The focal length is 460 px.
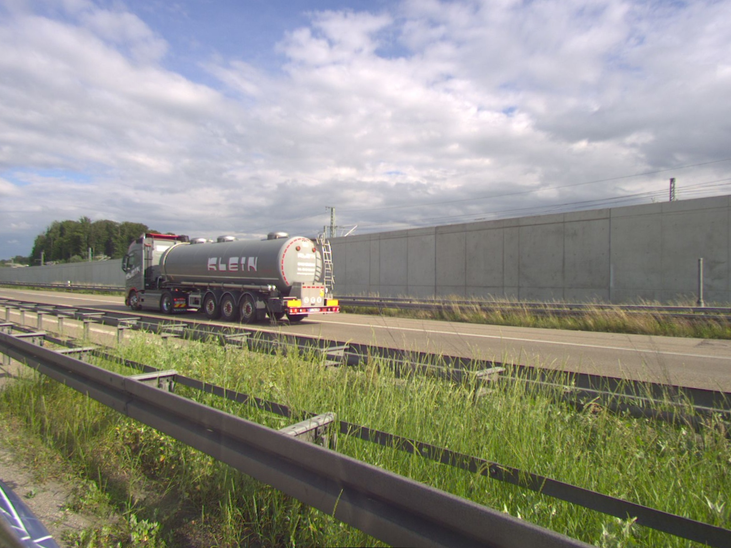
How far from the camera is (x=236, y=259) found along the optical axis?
17.7 m

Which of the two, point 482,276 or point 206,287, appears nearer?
point 206,287

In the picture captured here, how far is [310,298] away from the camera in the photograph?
49.5ft

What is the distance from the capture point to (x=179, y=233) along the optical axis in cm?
2251

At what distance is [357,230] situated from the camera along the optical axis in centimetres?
1553

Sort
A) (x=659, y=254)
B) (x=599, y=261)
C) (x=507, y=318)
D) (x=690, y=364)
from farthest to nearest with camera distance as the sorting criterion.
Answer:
(x=599, y=261)
(x=659, y=254)
(x=507, y=318)
(x=690, y=364)

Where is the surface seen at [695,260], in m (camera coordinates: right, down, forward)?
(14.35, -0.57, 19.78)

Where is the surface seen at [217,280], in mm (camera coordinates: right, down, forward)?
(-6178, 242, 18989)

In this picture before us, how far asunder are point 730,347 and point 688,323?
3.71m

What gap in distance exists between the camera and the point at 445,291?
28103mm

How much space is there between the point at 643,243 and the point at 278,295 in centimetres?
1680

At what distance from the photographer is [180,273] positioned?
22.3 m

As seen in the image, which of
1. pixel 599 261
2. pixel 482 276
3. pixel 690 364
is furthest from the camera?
pixel 482 276

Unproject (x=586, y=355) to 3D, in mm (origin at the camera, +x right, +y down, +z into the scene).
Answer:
(4740, 1712, 9786)

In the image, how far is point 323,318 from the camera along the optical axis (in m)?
17.1

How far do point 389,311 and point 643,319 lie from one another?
38.7 ft

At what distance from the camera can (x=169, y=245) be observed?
21.9m

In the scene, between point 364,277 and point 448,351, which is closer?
point 448,351

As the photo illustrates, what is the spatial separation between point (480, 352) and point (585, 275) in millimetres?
15289

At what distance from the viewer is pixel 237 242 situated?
60.9ft

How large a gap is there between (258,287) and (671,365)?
40.7 feet

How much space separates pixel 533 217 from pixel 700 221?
24.0ft

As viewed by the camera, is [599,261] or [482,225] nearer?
[599,261]
